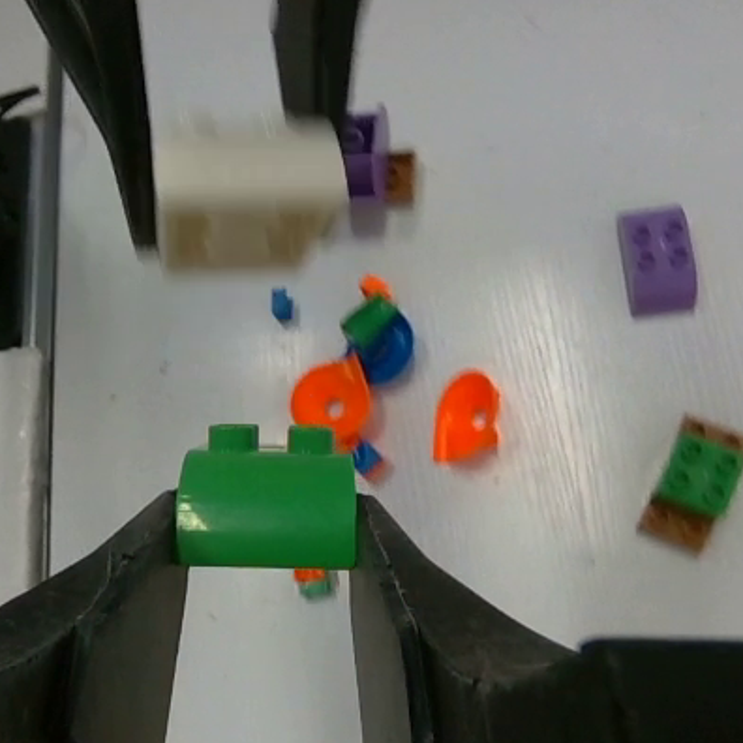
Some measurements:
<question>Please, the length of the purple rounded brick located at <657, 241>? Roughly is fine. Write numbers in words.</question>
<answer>six centimetres</answer>
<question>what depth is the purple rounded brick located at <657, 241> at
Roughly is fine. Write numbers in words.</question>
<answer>forty centimetres</answer>
